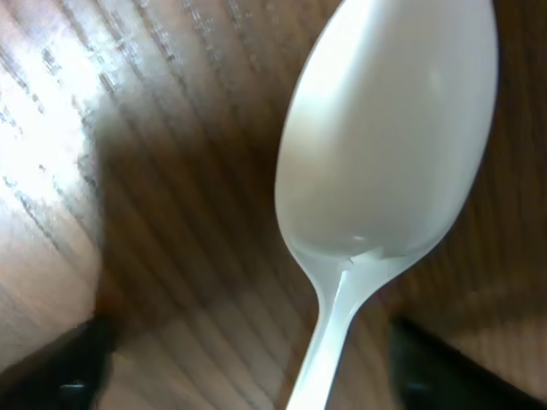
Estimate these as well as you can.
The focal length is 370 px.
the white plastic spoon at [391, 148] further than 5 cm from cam Yep.
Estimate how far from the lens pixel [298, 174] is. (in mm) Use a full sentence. Pixel [298, 174] sits 72 mm from the camera.
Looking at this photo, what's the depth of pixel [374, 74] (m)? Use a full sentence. Pixel [374, 74] is at a depth of 0.063 m.
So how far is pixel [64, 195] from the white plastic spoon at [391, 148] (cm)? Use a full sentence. In the real scene, pixel [64, 195] and the white plastic spoon at [391, 148] are separated by 6.5 cm, point to point.
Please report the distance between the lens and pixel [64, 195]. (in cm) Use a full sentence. From the lens, pixel [64, 195] is about 7.2 cm away.
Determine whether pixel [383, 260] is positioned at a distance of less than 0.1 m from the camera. Yep.
